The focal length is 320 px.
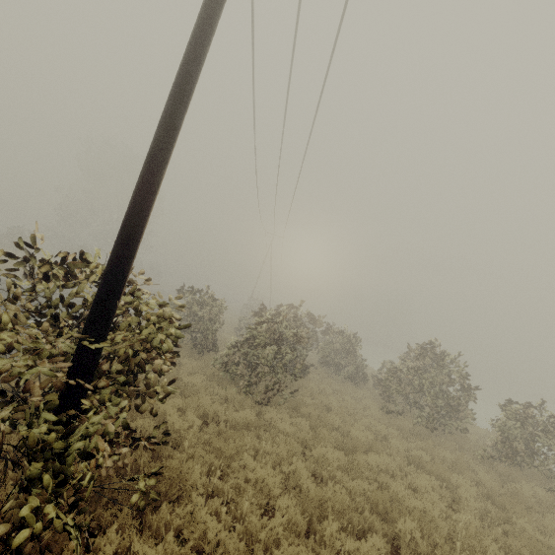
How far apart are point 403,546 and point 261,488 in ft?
8.68

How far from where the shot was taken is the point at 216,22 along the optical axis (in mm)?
3800

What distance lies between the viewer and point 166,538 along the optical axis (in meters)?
4.24

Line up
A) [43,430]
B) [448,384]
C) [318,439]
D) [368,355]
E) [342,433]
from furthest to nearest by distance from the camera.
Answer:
1. [368,355]
2. [448,384]
3. [342,433]
4. [318,439]
5. [43,430]

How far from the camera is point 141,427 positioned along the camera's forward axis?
7043 mm

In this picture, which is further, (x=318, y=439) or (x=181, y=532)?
(x=318, y=439)

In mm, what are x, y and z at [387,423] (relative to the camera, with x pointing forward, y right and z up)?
(12170, 4219, -5618)

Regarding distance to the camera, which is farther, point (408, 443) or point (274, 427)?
point (408, 443)

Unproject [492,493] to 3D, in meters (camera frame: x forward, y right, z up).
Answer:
(8.85, 5.94, -5.99)

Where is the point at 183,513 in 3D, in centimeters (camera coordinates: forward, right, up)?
(490, -147, -370)

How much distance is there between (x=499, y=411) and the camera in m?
30.5

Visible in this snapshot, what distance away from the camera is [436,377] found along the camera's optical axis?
12483mm

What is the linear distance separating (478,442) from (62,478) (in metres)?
16.3

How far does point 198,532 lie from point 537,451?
12.0m

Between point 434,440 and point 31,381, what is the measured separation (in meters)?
13.2

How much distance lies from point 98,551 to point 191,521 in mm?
1285

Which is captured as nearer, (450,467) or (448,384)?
(450,467)

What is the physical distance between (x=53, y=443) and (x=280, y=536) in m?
3.66

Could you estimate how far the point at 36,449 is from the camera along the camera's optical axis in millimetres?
2857

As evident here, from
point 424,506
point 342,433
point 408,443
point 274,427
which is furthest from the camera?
point 408,443

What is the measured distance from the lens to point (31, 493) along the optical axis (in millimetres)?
2821

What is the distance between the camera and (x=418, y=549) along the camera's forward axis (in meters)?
5.27

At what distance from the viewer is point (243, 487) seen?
556cm
